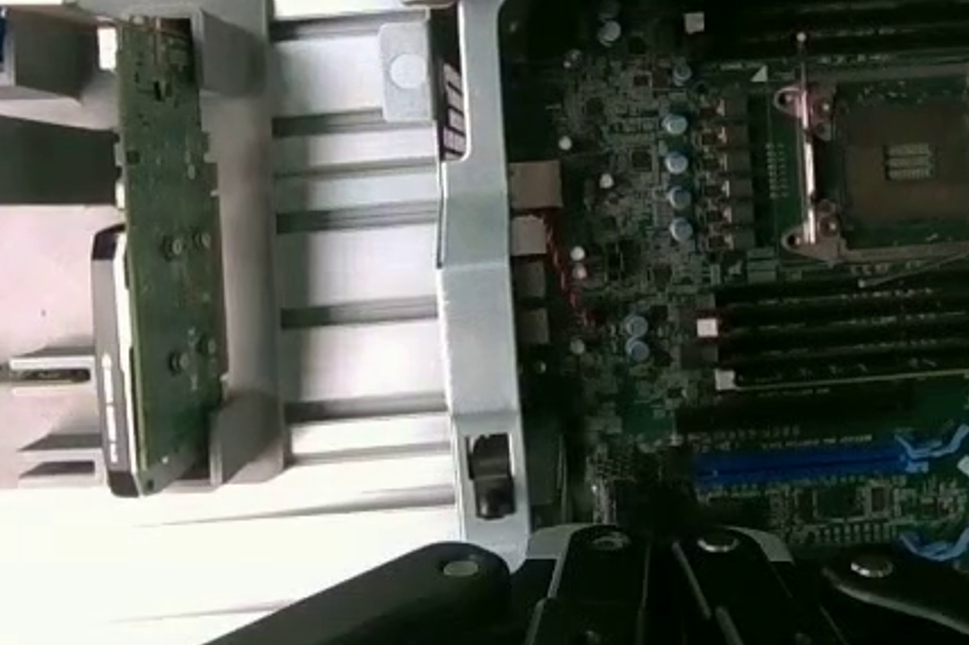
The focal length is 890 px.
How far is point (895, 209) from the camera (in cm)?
35.2
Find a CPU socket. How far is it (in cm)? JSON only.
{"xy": [902, 152], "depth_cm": 35.2}
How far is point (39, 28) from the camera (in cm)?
33.5
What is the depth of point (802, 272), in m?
0.354
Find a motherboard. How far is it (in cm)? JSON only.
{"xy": [886, 216], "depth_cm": 35.2}
